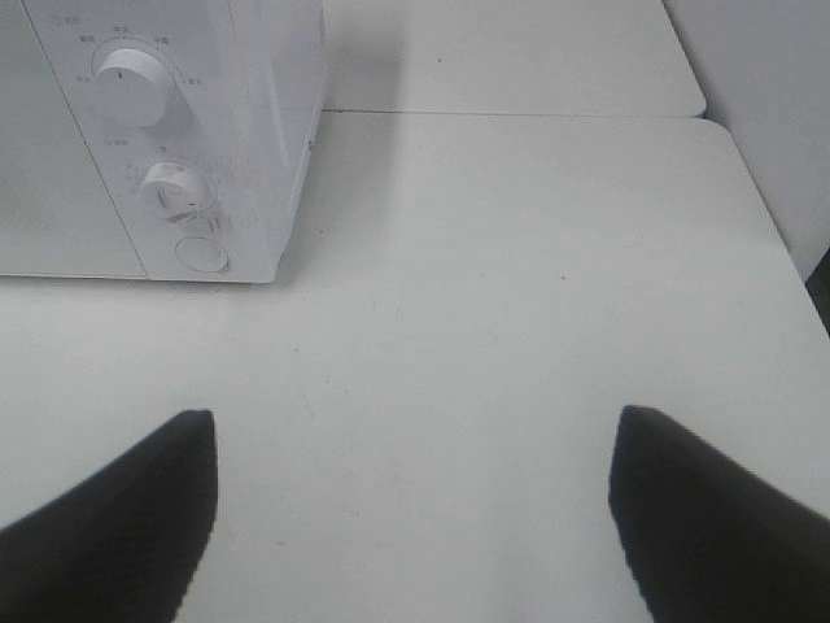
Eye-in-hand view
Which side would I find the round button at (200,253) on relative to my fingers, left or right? Left.
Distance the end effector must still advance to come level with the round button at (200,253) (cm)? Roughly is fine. 33 centimeters.
